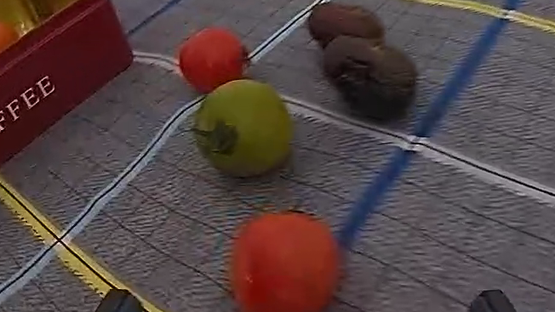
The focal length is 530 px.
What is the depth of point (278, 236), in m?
0.147
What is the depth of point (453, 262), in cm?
15.8
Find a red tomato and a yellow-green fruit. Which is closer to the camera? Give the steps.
Red tomato: at (286, 255), depth: about 14.3 cm
Yellow-green fruit: at (243, 124), depth: about 18.3 cm
Depths: 14.3 < 18.3
Closer: red tomato
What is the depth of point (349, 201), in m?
0.183
